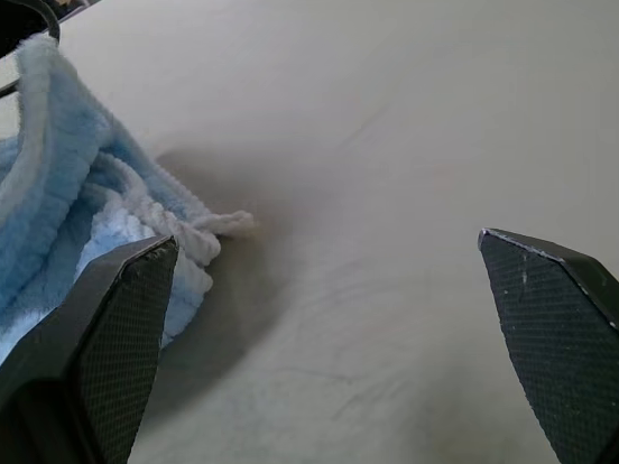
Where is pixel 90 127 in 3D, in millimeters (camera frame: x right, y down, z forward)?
(-87, -42, 169)

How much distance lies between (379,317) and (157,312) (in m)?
0.085

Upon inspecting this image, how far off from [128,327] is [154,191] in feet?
0.421

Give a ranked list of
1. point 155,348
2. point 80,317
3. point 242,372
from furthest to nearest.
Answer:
point 242,372, point 155,348, point 80,317

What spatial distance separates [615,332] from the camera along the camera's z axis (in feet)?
0.207

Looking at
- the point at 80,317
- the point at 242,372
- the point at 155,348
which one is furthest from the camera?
the point at 242,372

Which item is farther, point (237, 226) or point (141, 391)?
point (237, 226)

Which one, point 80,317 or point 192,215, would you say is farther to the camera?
point 192,215

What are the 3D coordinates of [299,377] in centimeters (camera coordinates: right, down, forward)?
(-0.3, 4.8, 14.8)

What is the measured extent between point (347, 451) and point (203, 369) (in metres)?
0.059

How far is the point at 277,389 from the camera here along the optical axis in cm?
14.7

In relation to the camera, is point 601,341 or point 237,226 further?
point 237,226

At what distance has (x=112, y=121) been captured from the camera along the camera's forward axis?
0.184 meters

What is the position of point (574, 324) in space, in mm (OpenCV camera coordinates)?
(42, 14, 71)

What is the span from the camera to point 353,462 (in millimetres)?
125

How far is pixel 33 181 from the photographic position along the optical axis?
14.3cm

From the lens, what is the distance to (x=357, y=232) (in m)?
0.183

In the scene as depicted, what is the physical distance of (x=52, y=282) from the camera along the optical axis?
147 millimetres

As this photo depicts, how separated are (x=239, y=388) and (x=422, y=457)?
0.063 meters

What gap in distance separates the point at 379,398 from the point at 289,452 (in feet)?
0.102

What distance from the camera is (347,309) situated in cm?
16.0

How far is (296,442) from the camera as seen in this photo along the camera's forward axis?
5.29 inches

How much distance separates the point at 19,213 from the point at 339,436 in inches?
4.88
